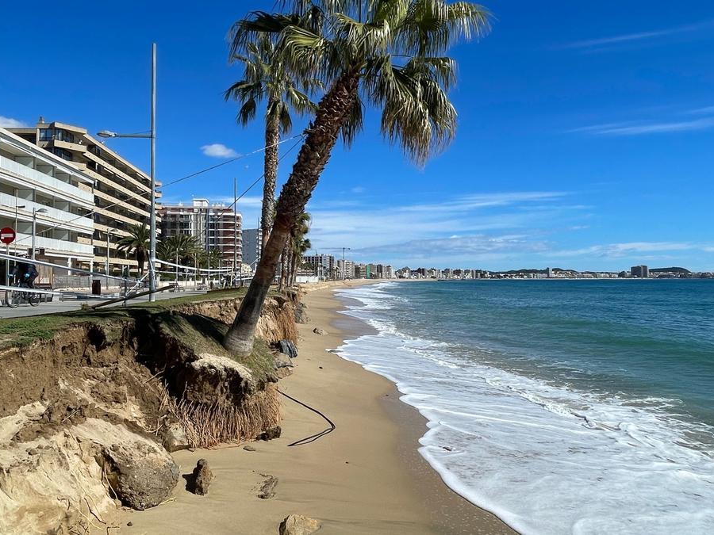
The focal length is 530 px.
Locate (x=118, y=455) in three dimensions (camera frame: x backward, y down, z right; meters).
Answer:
(-4.95, 1.77, -2.24)

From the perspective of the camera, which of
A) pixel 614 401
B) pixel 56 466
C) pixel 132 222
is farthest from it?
pixel 132 222

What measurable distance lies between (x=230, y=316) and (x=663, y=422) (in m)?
9.05

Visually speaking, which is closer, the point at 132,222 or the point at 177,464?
the point at 177,464

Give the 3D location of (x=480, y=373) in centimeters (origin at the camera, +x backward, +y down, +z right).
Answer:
(-1476, 293, 339)

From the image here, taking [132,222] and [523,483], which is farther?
[132,222]

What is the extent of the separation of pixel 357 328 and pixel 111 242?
49.4 m

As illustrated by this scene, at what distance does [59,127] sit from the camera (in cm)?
6074

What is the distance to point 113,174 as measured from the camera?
232ft

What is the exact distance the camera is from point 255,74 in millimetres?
17633

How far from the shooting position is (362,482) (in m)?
6.44

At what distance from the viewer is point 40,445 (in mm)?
4413

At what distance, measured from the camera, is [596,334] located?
2649 cm

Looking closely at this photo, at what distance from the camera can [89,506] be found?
4.42 meters

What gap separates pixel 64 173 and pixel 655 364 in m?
49.2

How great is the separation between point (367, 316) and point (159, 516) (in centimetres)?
3181

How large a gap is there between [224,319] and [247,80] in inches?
387

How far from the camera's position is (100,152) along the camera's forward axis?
68.0 metres

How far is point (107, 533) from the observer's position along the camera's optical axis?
4.34 metres

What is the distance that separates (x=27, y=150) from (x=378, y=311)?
29586 millimetres

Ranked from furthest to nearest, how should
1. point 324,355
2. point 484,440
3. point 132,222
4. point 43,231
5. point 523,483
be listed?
point 132,222 → point 43,231 → point 324,355 → point 484,440 → point 523,483

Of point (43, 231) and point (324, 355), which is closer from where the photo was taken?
point (324, 355)

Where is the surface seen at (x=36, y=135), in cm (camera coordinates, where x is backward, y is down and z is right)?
(-6005, -1508, -3677)
